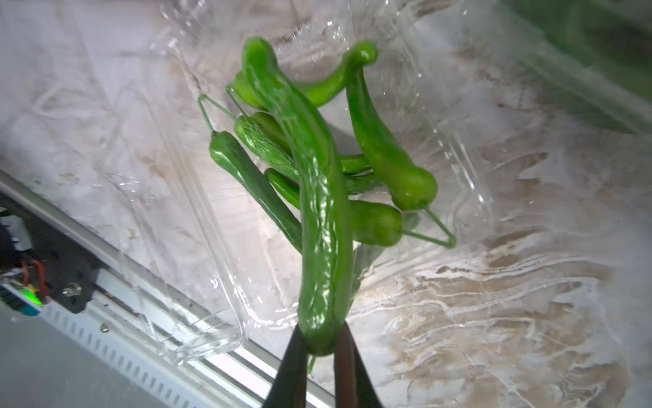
What distance separates pixel (316, 18) from the camera?
Options: 0.16 meters | 0.03 meters | 0.09 meters | 0.05 meters
0.16 meters

What distance separates pixel (117, 299) from the camera?
Options: 0.93 meters | 0.39 meters | 0.60 meters | 0.25 meters
0.25 meters

What distance separates pixel (510, 80) from the camera?
Options: 0.15 meters | 0.10 meters | 0.07 meters | 0.04 meters
0.15 meters

What distance separates pixel (155, 193) from the camera?
Options: 0.07 meters | 0.21 meters | 0.04 meters | 0.12 meters
0.21 meters

